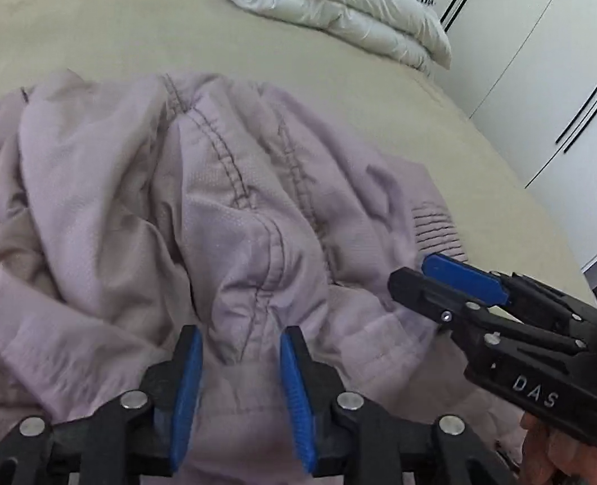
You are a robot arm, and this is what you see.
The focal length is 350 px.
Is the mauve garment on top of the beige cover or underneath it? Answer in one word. On
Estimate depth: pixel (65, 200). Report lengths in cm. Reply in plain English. The z-distance from the camera to pixel (65, 200) is 11.5 centimeters.
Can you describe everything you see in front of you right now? A crumpled mauve garment with stitched seams lies on a beige surface that looks like a bed. My black gripper fingers with blue pads are at the bottom, and a second black and blue gripper marked DAS comes in from the right with part of a hand beside it. Behind them are a folded, shiny pale quilt or padded item and white cabinet doors with dark handles.
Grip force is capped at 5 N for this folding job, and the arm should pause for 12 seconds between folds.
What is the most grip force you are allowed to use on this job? I may use at most 5 N of grip force.
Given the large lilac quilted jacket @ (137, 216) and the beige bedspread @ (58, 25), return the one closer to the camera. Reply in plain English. In this photo, of the large lilac quilted jacket @ (137, 216) and the beige bedspread @ (58, 25), the one closer to the camera is the large lilac quilted jacket.
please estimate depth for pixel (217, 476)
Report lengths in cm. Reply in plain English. Measured from the camera, pixel (217, 476) is 11.0 centimeters away.
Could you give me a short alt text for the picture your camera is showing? Two black and blue grippers at a rumpled mauve garment on a beige bed.
